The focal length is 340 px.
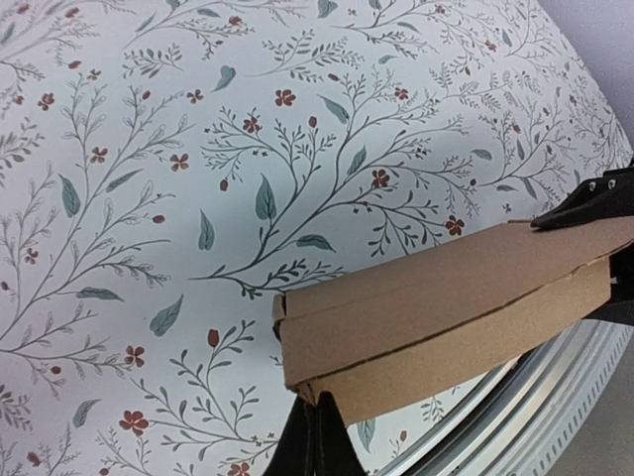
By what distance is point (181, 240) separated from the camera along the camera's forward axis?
208 millimetres

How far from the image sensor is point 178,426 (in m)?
0.183

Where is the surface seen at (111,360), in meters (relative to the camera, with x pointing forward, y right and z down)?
(0.181, -0.131, 0.082)

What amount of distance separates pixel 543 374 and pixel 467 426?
94mm

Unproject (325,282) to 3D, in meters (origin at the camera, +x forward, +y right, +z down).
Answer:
(0.218, 0.008, 0.032)

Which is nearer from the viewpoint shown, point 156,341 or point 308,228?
point 156,341

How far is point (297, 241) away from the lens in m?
0.226

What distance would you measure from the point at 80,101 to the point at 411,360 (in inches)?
11.02

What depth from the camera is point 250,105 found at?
237 mm

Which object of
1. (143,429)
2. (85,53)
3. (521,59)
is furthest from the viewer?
(521,59)

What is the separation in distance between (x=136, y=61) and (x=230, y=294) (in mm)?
198

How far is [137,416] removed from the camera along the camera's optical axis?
0.177 meters

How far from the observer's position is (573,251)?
120 mm

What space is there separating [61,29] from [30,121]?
100 millimetres

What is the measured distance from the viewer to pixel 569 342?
272 mm

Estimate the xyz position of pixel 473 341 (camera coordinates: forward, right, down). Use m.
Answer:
(0.126, 0.067, 0.046)

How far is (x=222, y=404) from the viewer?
19.3cm

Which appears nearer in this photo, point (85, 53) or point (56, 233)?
point (56, 233)

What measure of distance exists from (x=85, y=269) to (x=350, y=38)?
28.7 centimetres

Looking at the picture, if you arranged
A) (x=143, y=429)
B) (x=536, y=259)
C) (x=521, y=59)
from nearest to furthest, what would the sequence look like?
(x=536, y=259) < (x=143, y=429) < (x=521, y=59)

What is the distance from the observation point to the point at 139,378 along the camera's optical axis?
18.4 cm

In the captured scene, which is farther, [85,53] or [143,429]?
[85,53]

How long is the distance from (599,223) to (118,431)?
0.320 meters
